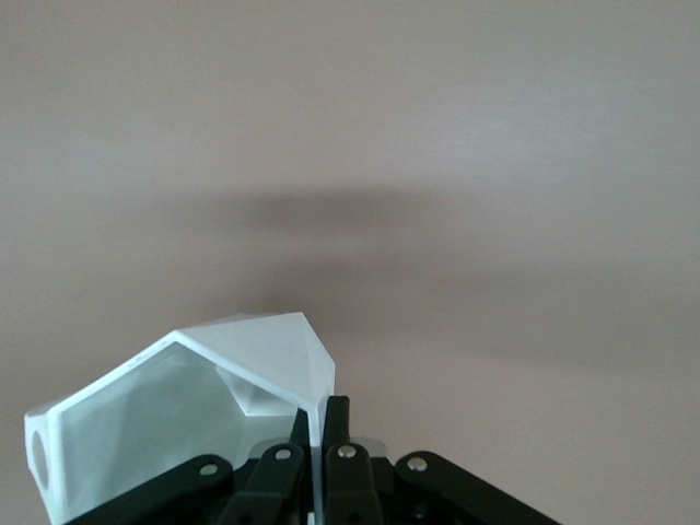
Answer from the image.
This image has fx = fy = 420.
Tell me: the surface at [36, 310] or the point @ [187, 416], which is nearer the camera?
the point @ [187, 416]
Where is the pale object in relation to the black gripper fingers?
One of its walls is between the two gripper fingers.
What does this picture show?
A black robot gripper holds a pale, hollow, angular object in front of a plain greyish-beige surface with soft shadows on it.
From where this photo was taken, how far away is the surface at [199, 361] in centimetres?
18.4 centimetres
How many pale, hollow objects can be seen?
There is one pale, hollow object.
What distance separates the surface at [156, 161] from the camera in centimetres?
34.5 centimetres
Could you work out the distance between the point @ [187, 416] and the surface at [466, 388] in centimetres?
23.3 centimetres
